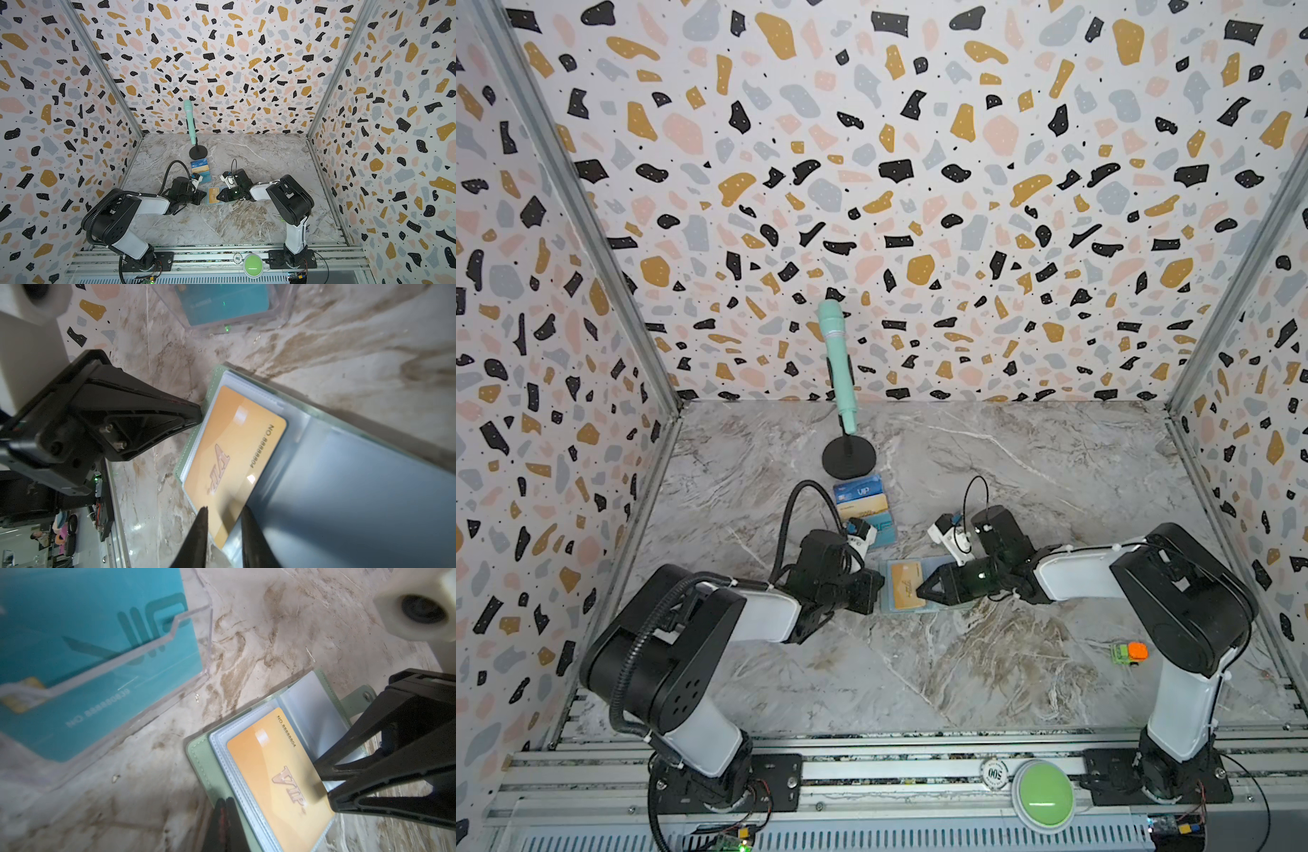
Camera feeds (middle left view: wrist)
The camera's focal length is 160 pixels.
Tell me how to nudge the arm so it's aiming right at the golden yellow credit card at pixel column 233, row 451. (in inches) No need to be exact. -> 0 inches to the right and 1 inch up.
